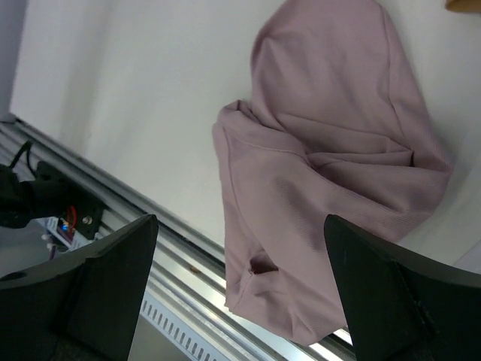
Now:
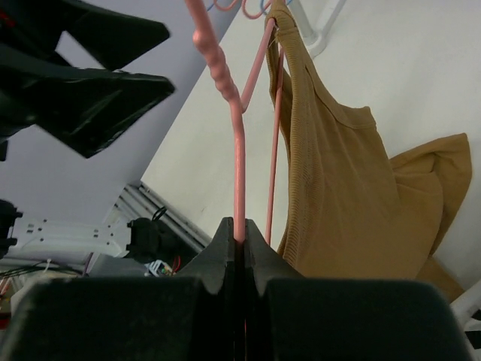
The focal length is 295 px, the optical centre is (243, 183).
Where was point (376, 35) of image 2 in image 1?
out of view
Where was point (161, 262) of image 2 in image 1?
[58, 219]
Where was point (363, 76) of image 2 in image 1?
out of view
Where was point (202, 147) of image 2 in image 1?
[70, 41]
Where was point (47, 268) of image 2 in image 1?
out of view
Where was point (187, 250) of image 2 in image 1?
[81, 196]
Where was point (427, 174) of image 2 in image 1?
out of view
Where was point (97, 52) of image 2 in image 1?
out of view
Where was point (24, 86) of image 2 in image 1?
out of view
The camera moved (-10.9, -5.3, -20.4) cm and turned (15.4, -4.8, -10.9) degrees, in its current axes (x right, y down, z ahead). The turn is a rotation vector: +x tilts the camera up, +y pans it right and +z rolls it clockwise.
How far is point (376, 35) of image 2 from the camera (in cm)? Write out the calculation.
In image 1: out of view, so can't triangulate
Estimated depth ≈ 61.4 cm
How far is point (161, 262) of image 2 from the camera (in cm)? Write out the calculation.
In image 1: (58, 219)
Lens distortion: small
Corrected for the turn = (58, 219) rotated by (-15.4, 4.8, 10.9) degrees = (71, 265)
Parallax in x = 71 − 161 = -90 px
Pixels from centre = 71 − 243 = -172 px
Depth = (focal length × move right − pixels from centre × move ahead) / parallax = (295 × (-10.9) − (-172) × (-20.4)) / (-90) = (-3215.5 − 3508.8) / (-90) = -6724.3 / (-90) = 74.7 cm
